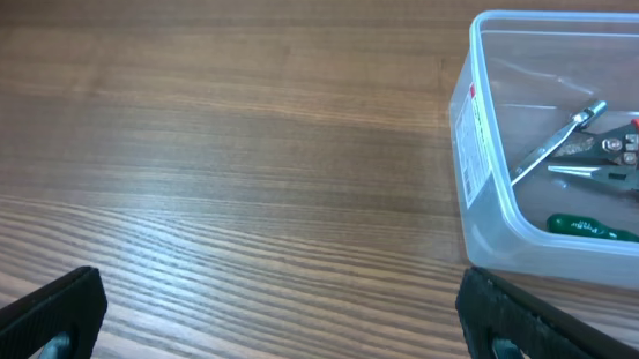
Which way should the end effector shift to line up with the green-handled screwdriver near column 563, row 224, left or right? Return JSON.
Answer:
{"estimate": "right"}
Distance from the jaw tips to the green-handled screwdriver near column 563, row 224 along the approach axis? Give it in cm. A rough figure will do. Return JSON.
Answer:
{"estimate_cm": 16}
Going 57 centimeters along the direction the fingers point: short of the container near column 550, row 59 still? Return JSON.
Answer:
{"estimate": false}
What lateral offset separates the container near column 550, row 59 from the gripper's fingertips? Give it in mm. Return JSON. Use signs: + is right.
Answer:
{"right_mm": 220}
